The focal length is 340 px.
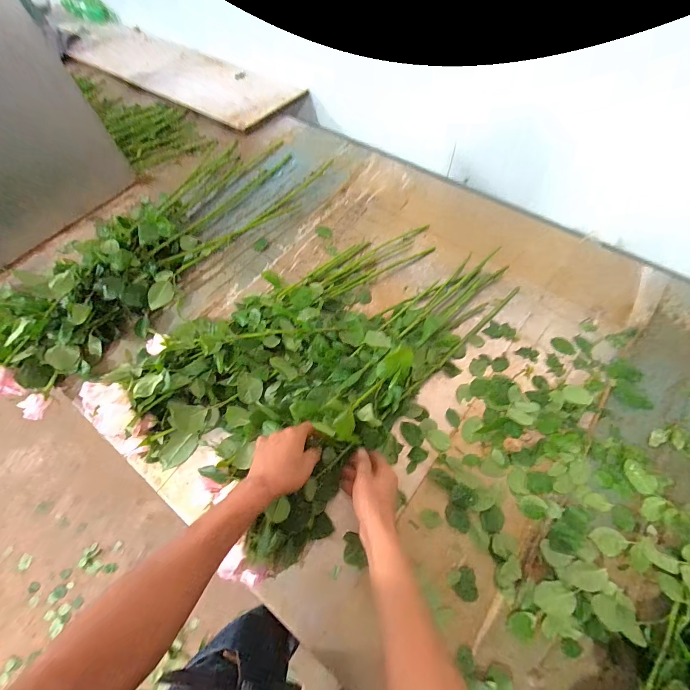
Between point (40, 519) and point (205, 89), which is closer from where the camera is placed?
point (205, 89)

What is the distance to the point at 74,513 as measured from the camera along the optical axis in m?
1.254

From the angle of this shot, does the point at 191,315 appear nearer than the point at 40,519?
Yes

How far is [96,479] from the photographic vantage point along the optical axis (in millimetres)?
1331

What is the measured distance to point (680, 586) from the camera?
0.468 meters

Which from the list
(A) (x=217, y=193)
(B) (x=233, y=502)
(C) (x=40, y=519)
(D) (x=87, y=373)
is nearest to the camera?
(B) (x=233, y=502)

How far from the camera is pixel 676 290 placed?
0.723m

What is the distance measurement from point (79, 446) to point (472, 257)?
61.88 inches

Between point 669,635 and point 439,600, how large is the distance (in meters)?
0.290

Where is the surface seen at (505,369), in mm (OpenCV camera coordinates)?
(312, 49, 660)

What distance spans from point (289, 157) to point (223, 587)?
1369 mm

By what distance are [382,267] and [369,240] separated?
86mm

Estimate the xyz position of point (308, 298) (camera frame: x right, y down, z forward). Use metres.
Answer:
(-0.077, -0.097, 0.710)

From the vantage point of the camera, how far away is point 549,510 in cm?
54.3

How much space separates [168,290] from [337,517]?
0.575 m

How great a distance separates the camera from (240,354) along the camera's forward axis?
643mm

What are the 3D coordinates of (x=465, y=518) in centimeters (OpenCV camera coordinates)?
(19.2, 27.7, 54.0)

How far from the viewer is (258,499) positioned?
0.406m

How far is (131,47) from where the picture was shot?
49.04 inches

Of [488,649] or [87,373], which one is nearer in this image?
[488,649]

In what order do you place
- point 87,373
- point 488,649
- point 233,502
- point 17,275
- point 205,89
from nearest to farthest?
point 233,502 < point 488,649 < point 87,373 < point 17,275 < point 205,89

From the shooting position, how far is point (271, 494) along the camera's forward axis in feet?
1.370

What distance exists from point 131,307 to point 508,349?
77.4 centimetres
